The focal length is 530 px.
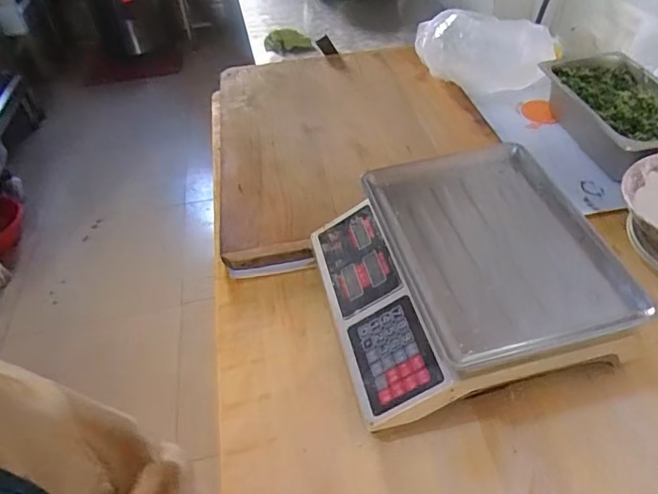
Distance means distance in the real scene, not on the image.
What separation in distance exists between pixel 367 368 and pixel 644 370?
1.017 feet

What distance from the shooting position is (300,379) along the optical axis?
64.3 cm

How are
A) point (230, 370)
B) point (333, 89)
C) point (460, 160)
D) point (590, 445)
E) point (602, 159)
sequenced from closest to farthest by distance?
point (590, 445)
point (230, 370)
point (460, 160)
point (602, 159)
point (333, 89)

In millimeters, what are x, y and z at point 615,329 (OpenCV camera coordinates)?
(287, 82, 514)

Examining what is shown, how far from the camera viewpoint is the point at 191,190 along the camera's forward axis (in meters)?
2.010

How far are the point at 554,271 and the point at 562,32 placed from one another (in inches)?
31.90

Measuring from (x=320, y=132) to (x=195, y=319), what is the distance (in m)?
1.084

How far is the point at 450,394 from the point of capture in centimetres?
53.9

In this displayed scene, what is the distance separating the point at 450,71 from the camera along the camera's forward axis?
101.6cm

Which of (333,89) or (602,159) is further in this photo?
(333,89)

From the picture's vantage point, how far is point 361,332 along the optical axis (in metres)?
0.622

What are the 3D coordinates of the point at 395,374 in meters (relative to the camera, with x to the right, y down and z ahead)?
(0.072, 0.139, 0.571)

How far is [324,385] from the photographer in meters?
0.630

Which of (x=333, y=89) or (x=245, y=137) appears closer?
(x=245, y=137)

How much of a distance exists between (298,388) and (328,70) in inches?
30.07

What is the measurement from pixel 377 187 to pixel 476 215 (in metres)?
0.136

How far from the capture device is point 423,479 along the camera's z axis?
0.530 metres

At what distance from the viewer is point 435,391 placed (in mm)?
536

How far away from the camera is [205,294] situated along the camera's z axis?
72.56 inches

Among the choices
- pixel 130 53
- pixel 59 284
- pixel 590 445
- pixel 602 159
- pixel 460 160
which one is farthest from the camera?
pixel 130 53

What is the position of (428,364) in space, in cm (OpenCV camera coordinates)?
(10.6, 12.5, 56.0)

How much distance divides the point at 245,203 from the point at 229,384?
1.079 feet

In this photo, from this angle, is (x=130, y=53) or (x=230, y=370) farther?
(x=130, y=53)
